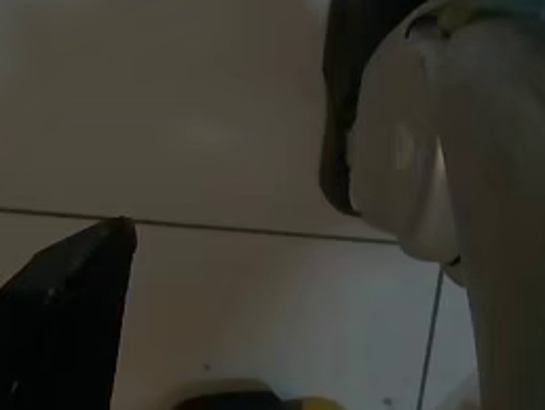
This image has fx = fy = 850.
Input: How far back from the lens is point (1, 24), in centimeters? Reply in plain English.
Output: Relative to the camera, point (1, 24) sits at a depth of 58.3 centimeters.
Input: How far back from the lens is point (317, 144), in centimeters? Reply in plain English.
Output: Relative to the camera, point (317, 144) sits at a depth of 61.7 centimeters.
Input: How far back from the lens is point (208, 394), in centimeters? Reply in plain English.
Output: Relative to the camera, point (208, 394) sits at a depth of 68.1 centimeters.
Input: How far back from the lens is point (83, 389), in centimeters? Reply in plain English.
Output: Relative to the camera, point (83, 389) sits at a depth of 9.4 centimeters.
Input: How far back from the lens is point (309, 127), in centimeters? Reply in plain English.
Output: Relative to the camera, point (309, 127) sits at a depth of 61.5 centimeters.
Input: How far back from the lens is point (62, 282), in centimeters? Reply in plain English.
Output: Relative to the camera, point (62, 282) sits at a depth of 9.2 centimeters.
